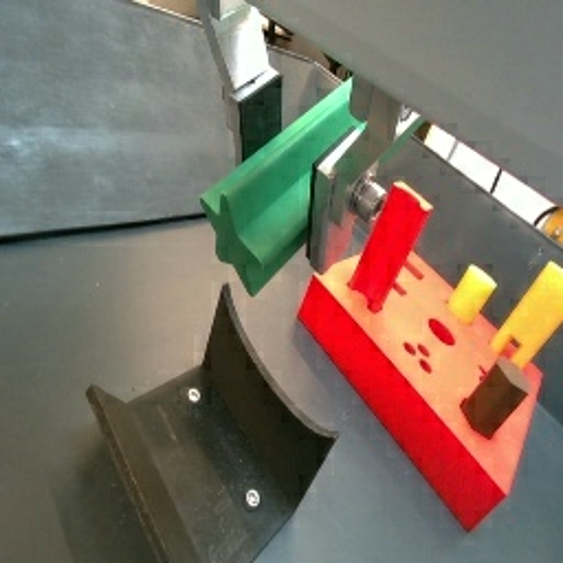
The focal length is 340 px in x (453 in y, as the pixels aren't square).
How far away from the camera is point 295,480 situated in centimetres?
24.4

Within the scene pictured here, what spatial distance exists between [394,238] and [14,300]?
1.130ft

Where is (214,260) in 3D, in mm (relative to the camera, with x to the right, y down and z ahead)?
(-74, -19, 416)

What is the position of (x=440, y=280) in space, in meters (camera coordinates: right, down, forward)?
(0.243, -0.001, 0.501)

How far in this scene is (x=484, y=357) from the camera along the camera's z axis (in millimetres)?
408

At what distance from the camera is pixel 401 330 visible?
373 millimetres

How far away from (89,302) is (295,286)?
238 millimetres

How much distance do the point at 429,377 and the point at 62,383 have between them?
1.064 feet

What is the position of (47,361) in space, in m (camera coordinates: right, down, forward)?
(-0.173, 0.046, 0.258)

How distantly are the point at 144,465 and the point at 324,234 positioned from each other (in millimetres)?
173

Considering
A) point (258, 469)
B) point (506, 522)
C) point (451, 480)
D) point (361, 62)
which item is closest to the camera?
point (361, 62)

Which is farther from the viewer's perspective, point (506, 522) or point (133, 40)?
point (133, 40)

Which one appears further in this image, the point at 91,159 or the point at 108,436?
the point at 91,159

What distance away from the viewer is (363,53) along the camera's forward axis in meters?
0.068

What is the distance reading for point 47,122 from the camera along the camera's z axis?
1.115 ft

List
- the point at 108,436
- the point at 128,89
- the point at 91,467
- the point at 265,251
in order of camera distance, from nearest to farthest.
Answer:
the point at 265,251
the point at 108,436
the point at 91,467
the point at 128,89

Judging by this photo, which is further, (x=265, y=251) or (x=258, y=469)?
(x=258, y=469)

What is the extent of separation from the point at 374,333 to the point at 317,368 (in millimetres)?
66

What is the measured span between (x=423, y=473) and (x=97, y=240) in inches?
14.64

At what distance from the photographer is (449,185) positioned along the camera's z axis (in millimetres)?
557

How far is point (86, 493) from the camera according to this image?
21.5 cm

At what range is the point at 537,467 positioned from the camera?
1.313 ft

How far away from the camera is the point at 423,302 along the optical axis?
436 mm
